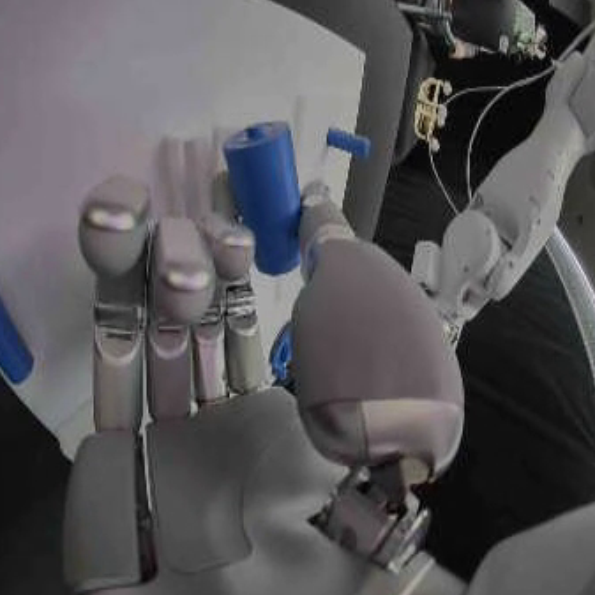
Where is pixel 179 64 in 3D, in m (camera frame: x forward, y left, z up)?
(0.075, 0.051, 0.083)

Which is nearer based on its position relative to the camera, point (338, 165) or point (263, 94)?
point (263, 94)

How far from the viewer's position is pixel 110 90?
5.7 cm

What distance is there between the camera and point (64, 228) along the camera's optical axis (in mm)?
64

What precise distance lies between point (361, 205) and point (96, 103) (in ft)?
1.503

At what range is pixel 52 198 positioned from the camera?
5.5cm

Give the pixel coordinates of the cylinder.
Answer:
[263,193]

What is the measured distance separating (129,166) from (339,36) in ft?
0.723

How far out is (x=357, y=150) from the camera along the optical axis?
0.197m

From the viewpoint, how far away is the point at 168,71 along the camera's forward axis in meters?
0.073

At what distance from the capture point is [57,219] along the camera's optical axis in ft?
0.196

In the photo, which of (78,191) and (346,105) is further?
(346,105)

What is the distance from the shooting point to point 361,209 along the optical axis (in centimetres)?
46.6

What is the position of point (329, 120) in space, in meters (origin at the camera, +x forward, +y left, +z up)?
(0.208, -0.035, 0.138)

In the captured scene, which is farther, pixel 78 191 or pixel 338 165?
pixel 338 165

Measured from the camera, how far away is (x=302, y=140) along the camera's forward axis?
179mm

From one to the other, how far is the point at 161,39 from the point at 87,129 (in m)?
0.044

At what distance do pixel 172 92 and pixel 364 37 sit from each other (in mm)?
268
